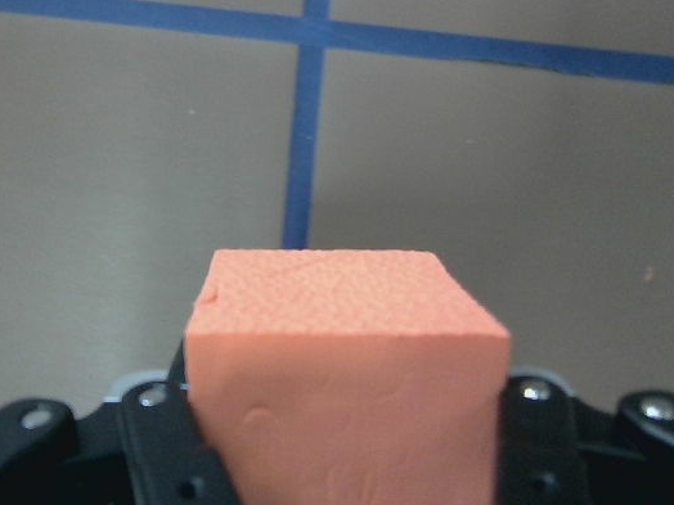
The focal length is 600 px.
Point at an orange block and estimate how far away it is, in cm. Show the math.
Position in the image: (347, 370)
Edges: (188, 377), (506, 377)
Apparent size = 506 - 188 = 318 px
Real size ≈ 5.7 cm
Distance from the camera = focal length · real size / apparent size = 600 · 5.7 / 318 = 10.8 cm
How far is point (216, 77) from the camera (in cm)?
23.1
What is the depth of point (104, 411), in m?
0.10
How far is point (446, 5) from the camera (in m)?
0.22
